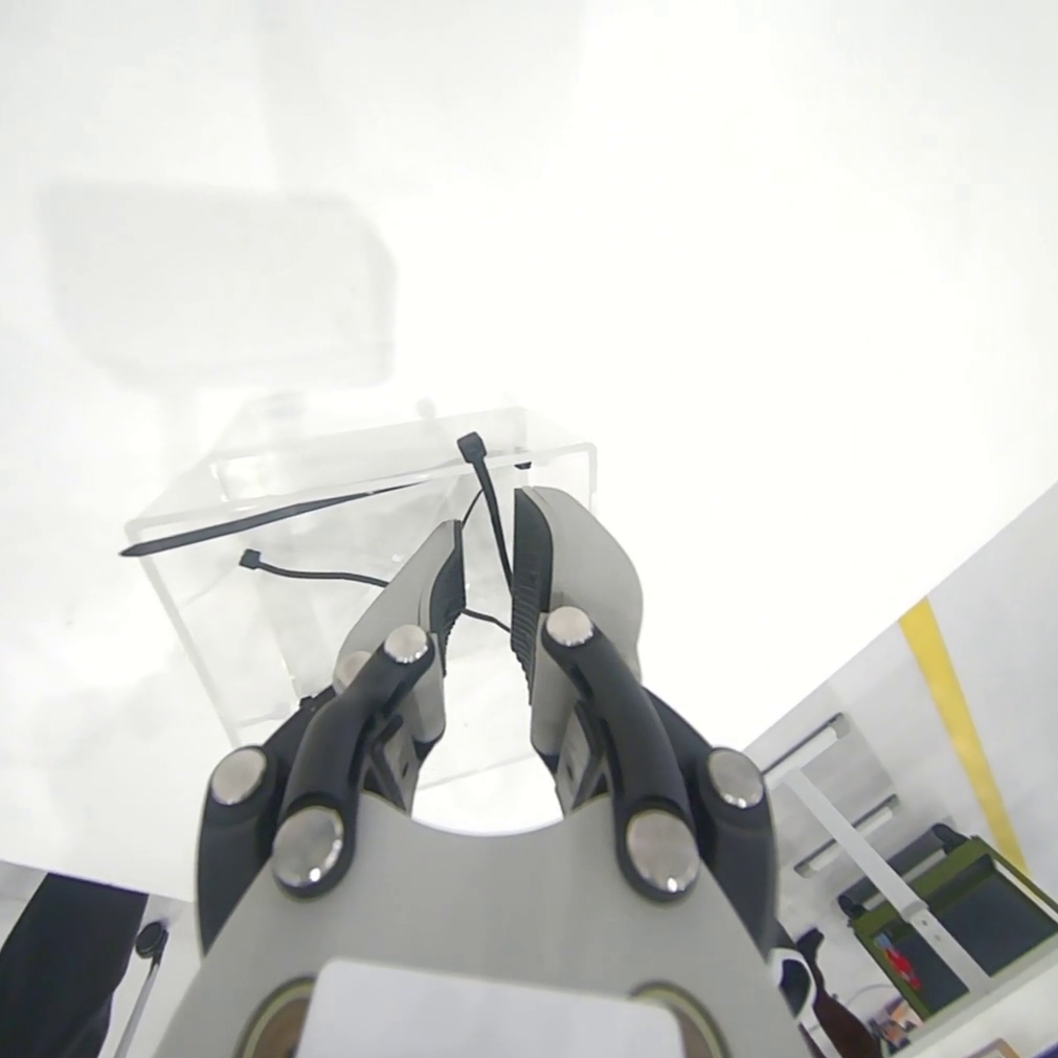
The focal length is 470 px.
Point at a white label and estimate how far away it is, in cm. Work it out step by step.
Pixel: (384, 1034)
Edges: (304, 1032), (679, 1032)
Size in the image = 679 - 304 = 375 px
True size ~ 3.5 cm
Distance from the camera = focal length * true size / size in the image = 470 * 3.5 / 375 = 4.4 cm
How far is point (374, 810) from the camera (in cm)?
6.3
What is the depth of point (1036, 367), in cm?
18.2
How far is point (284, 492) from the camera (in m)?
0.130
